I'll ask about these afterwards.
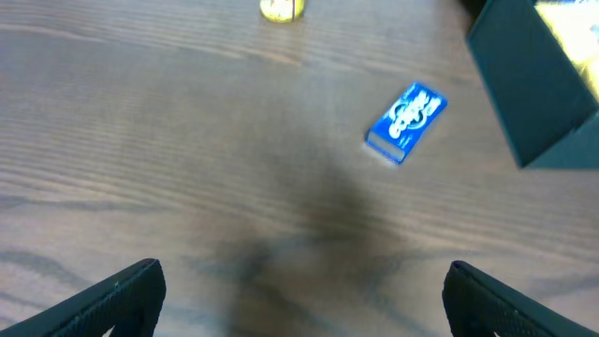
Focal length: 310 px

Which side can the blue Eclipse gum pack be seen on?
right

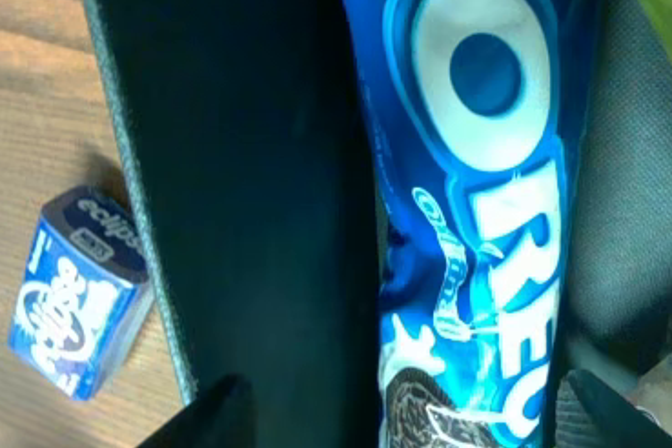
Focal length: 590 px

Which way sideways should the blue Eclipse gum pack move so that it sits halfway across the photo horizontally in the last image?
right

